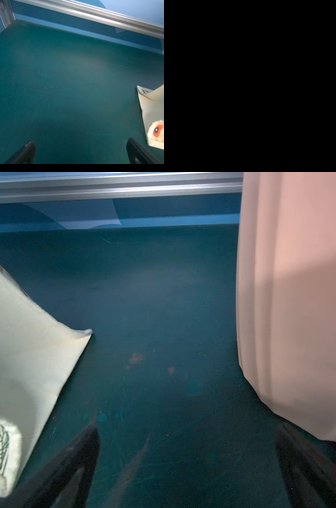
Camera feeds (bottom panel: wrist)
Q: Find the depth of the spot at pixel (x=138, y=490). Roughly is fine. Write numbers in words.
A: one hundred forty-five millimetres
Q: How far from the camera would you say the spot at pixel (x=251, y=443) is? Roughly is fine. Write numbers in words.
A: one hundred fifty-five millimetres
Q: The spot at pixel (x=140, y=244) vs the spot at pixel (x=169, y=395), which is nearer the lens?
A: the spot at pixel (x=169, y=395)
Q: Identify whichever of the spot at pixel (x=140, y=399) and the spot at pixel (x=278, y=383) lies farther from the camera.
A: the spot at pixel (x=140, y=399)
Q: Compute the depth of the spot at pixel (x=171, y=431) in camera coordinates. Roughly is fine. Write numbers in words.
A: one hundred sixty-six millimetres
